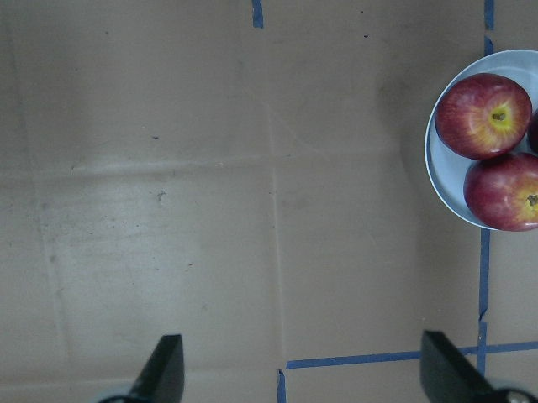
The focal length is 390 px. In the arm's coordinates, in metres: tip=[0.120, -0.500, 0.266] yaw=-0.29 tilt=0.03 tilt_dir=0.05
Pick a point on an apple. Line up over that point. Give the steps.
Apple: pixel (482, 115)
Spot straight below the gripper: (276, 232)
Error right in the picture ~ 0.181 m
Error up in the picture ~ 0.114 m
Picture right, in the arm's axes = (cos(yaw), sin(yaw)) = (cos(-0.29), sin(-0.29)) = (0.958, -0.286)
Picture up, in the arm's axes = (-sin(yaw), cos(yaw)) = (0.286, 0.958)
Move = error right * picture right + error up * picture up = 0.181 * (0.958, -0.286) + 0.114 * (0.286, 0.958) = (0.206, 0.057) m
New position = tip + move = (0.120, -0.500) + (0.206, 0.057) = (0.326, -0.443) m
Length of the move = sqrt(0.206**2 + 0.057**2) = 0.214 m
Lined up before moving (within 0.02 m)? 0.214 >= 0.02, so no
